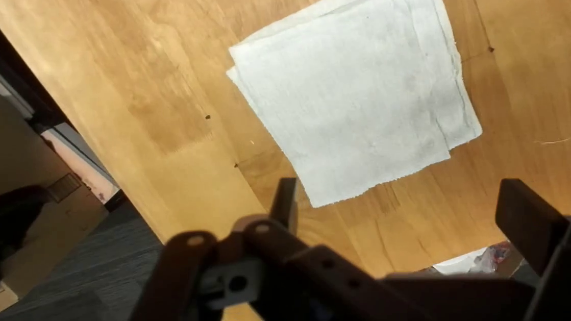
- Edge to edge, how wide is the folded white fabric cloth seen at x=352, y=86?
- 9 inches
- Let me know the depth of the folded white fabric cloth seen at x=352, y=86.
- 16 inches
